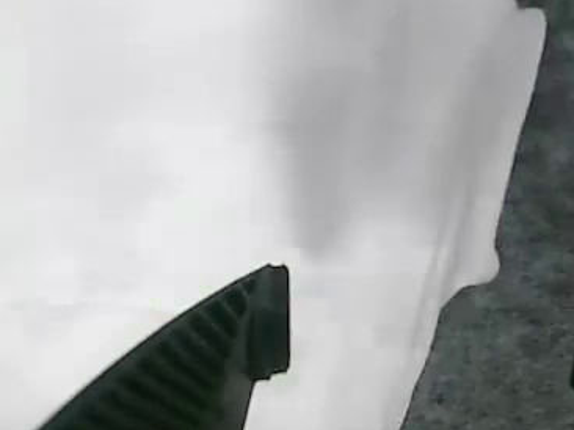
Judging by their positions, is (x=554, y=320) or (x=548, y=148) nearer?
(x=548, y=148)

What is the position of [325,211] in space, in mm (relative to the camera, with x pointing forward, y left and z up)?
(156, -8, 1)

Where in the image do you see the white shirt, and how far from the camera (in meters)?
(107,124), 0.151 meters

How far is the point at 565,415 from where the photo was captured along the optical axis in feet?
0.659

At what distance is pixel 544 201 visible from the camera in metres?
0.162

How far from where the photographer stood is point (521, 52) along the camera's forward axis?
0.462 feet

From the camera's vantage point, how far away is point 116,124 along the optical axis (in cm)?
15.1

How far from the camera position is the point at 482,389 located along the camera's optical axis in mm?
199

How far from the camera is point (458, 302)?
7.17 inches

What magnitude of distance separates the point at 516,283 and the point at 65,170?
111mm

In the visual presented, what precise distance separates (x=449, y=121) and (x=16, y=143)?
92 mm

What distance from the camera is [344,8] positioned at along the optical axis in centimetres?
13.5

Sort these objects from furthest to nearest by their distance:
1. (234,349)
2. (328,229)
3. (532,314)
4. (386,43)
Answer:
(532,314) → (328,229) → (386,43) → (234,349)

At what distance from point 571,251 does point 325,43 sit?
82 mm

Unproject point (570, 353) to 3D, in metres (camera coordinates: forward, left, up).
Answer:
(0.188, -0.076, -0.037)

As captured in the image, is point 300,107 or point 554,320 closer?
point 300,107

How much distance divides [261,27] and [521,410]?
13.4 centimetres

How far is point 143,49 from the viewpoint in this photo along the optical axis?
0.147 m
